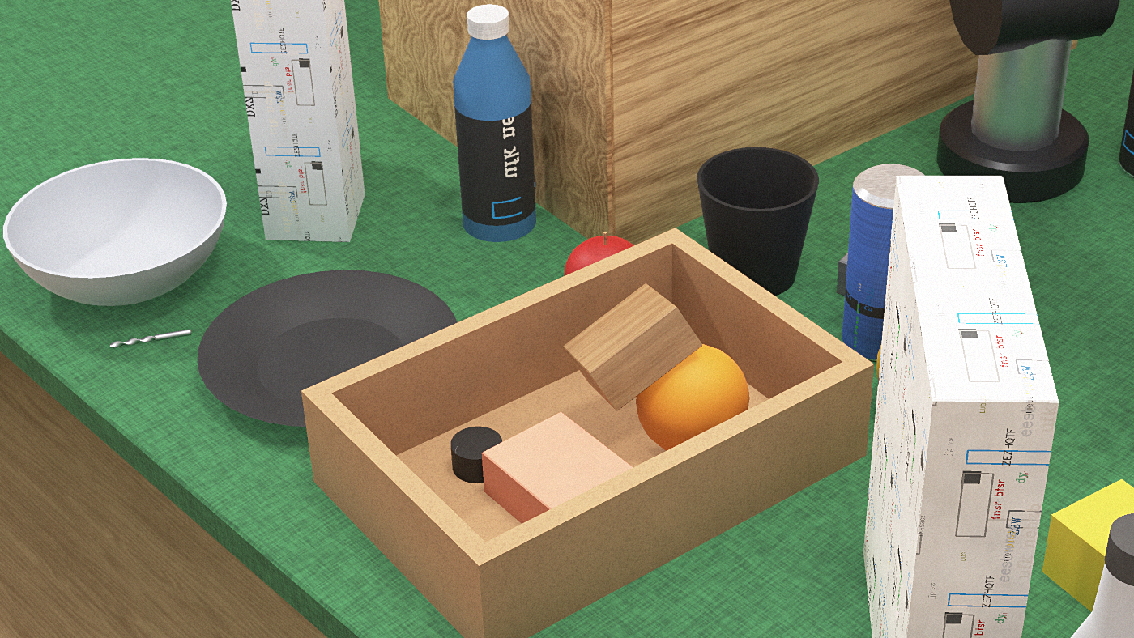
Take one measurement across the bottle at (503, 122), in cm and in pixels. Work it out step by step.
Physical size ≈ 5.6 cm
Edge pixels: (456, 125), (532, 121)
Size in the image = √((532 - 456)² + (125 - 121)²) = 76 px
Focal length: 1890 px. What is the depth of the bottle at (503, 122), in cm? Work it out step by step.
Distance = focal length · physical size / size in the image = 1890 · 5.6 / 76 = 139.3 cm
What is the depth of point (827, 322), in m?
1.355
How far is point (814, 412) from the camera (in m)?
1.177
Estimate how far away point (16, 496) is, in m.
2.176
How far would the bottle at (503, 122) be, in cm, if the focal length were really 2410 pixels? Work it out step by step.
Distance = focal length · physical size / size in the image = 2410 · 5.6 / 76 = 177.6 cm
